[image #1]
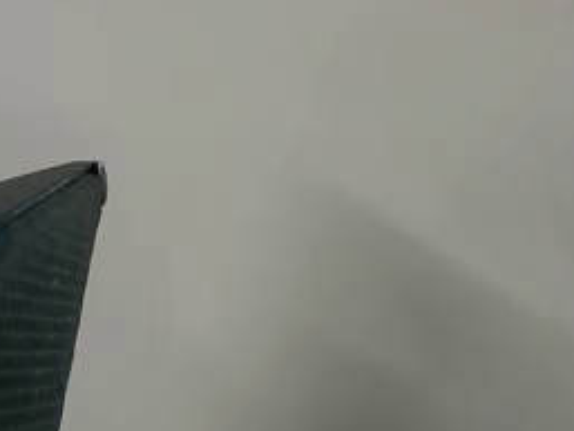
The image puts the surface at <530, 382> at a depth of 12.4 cm.
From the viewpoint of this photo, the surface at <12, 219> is 7.8 cm away.
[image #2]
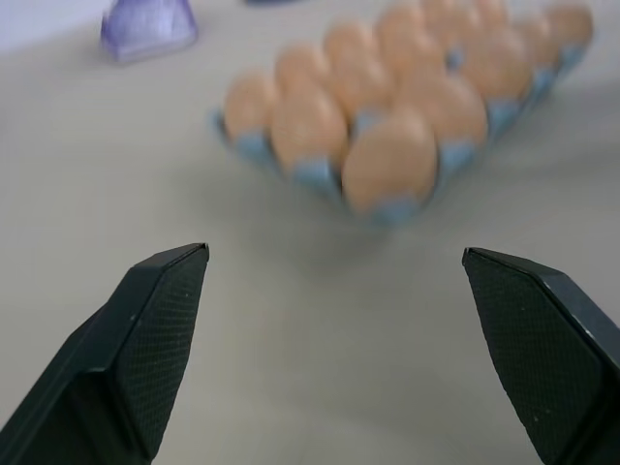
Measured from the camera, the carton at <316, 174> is 17.9 cm away.
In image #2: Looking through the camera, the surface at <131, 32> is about 44.7 cm away.
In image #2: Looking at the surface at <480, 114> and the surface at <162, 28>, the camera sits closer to the surface at <480, 114>.
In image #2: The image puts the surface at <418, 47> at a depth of 22.2 cm.
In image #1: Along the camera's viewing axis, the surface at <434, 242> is 14.6 cm out.
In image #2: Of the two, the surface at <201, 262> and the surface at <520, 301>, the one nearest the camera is the surface at <520, 301>.
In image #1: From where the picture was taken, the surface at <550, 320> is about 13.1 cm away.
